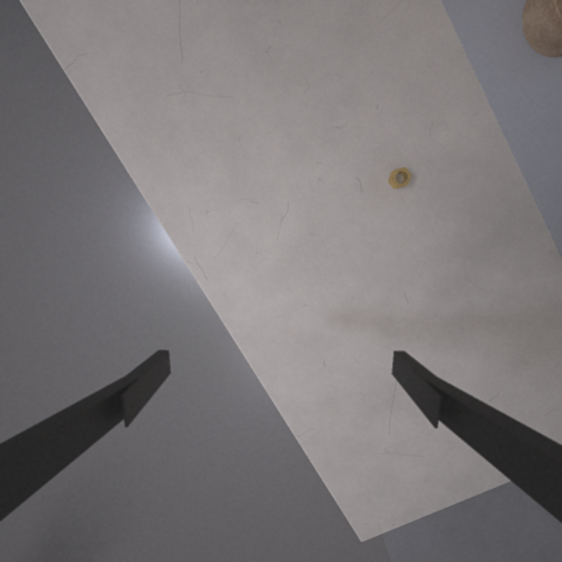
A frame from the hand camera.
Question: what is distance of point 66,33 to the camera
Answer: approximately 6.7 inches

Question: Depth of the nut at 404,175 from the viewer?
Answer: approximately 7.1 inches

Question: How far off is point 384,320 from the nut at 404,175?
Answer: approximately 4.4 inches

Question: In this picture, how far from the camera is point 133,457?
Answer: approximately 47.2 inches

Question: What depth does the camera see point 267,168 at?
Answer: approximately 7.2 inches

Question: If I'm looking through this camera, how far away is point 384,320?
Answer: approximately 8.0 inches

